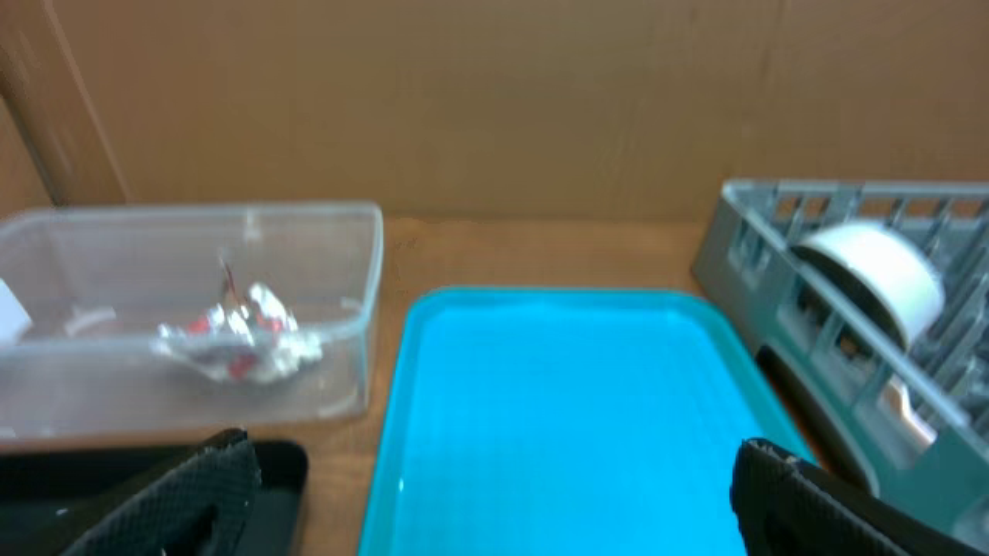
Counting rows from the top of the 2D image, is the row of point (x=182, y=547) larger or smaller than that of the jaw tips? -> Larger.
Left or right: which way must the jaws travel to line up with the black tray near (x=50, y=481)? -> Left.
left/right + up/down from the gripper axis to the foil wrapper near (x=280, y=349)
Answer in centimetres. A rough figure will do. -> Left by 14 cm; down by 11 cm.
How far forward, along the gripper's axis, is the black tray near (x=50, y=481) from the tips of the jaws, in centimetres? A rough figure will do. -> 15 cm.
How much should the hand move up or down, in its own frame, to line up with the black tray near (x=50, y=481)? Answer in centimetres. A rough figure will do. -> Down by 18 cm.
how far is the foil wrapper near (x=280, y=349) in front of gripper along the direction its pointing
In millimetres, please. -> 202 mm.
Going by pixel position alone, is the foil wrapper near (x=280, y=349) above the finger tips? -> Yes.
